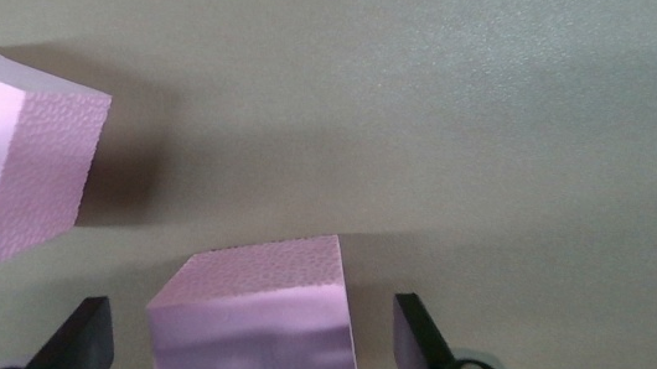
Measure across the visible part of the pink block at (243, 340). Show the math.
Real size ≈ 6.0 cm
Edge pixels: (153, 352), (351, 327)
Apparent size = sqrt((351 - 153)^2 + (352 - 327)^2) = 200 px
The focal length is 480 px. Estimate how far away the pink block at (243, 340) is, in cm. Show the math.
Distance from the camera = focal length * real size / apparent size = 480 * 6.0 / 200 = 14.4 cm
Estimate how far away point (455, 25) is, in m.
0.190
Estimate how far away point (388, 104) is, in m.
0.193
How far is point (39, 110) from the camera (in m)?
0.151
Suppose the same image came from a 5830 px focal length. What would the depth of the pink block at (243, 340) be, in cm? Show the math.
Distance from the camera = focal length * real size / apparent size = 5830 * 6.0 / 200 = 174.9 cm
